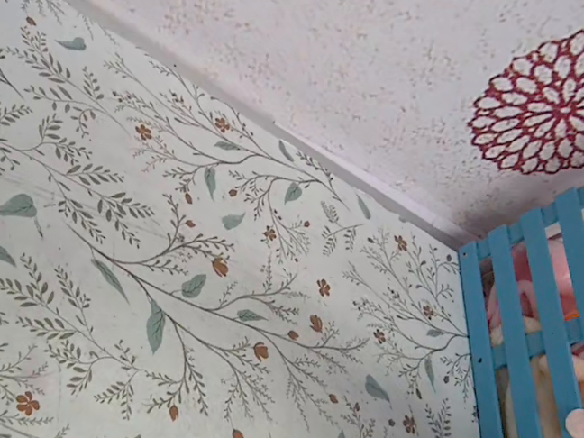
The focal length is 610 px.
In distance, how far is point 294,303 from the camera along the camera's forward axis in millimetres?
548

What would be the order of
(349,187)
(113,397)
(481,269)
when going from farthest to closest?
1. (481,269)
2. (349,187)
3. (113,397)

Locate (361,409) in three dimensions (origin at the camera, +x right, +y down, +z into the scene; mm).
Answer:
(58, 162, 544)

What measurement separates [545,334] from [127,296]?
0.422 m

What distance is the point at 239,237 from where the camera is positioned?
0.540 m

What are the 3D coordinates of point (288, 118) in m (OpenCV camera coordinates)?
(-0.011, -0.098, 0.680)

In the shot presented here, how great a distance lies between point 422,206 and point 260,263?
298mm

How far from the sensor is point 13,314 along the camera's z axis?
0.373 metres

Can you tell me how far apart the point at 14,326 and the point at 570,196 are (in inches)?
21.97

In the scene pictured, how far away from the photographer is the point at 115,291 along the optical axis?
1.425ft

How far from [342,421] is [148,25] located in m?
0.389

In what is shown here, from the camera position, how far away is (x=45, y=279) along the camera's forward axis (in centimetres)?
40.0

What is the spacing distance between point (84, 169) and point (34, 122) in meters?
0.050

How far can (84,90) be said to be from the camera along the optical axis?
19.76 inches

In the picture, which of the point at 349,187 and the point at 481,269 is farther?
the point at 481,269

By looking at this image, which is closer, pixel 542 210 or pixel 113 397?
pixel 113 397

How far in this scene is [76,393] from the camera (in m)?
0.377

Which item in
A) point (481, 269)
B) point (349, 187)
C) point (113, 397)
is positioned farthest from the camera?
point (481, 269)

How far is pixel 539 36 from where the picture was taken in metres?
0.616

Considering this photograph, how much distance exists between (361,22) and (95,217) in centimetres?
31.0

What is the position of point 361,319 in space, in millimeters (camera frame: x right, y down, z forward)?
(62, 94, 597)

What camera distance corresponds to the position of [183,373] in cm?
44.0
